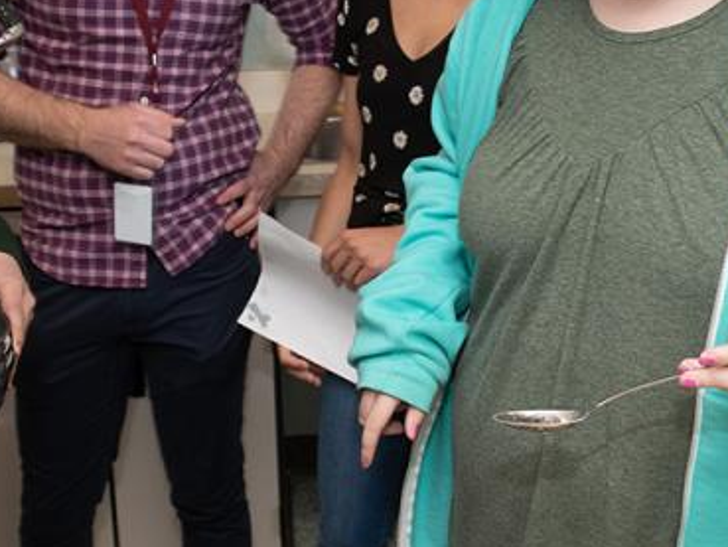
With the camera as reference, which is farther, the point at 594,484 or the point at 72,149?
the point at 72,149

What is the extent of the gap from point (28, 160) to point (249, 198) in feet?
1.26

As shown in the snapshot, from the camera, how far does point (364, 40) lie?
2088mm

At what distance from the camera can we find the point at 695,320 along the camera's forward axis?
1127 millimetres

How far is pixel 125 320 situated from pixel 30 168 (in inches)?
12.0

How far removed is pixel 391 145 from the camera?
202 centimetres

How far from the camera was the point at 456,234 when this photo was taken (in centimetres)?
140

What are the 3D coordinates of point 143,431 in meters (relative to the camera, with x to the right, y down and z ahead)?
(-0.45, 0.32, 2.54)

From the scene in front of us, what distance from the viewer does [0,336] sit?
1.42 metres

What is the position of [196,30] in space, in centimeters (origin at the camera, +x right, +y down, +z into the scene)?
(-28, -41, 209)

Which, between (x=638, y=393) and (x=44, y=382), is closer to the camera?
(x=638, y=393)

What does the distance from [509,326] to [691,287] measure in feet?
0.65

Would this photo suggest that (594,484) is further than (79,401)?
No

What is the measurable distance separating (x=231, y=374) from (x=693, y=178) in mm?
1308

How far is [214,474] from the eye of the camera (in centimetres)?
233

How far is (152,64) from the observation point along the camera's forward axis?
6.82ft

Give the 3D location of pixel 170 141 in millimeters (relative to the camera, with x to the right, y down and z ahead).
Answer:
(-319, -218, 2061)

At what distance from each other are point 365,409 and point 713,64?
0.50 metres

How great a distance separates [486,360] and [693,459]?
0.24 metres

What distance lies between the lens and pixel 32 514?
2295mm

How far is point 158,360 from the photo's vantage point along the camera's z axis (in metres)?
2.23
